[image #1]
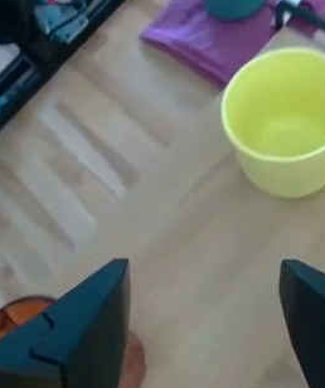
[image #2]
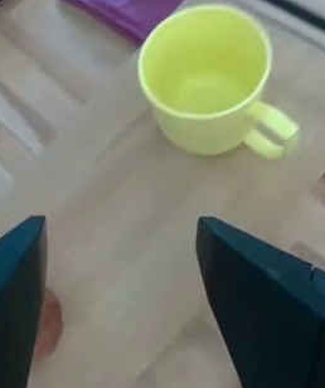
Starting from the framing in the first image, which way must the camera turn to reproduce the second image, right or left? right
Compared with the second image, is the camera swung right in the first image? no
